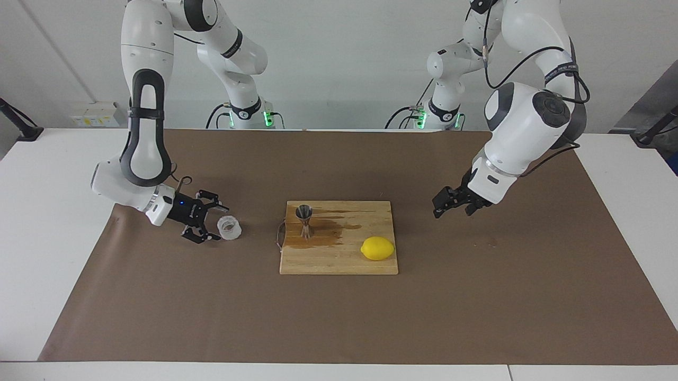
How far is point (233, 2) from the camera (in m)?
1.455
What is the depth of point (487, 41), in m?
0.837
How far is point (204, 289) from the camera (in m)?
0.881
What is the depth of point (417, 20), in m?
1.538
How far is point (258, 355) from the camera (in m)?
0.788
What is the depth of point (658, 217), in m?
1.044
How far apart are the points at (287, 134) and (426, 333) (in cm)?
82.6
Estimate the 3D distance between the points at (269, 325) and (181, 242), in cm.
37.1
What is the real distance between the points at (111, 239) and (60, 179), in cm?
34.0
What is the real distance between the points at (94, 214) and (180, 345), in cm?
53.4
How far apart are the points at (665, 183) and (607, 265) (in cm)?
47.3
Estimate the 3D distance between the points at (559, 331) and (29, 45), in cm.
246.5
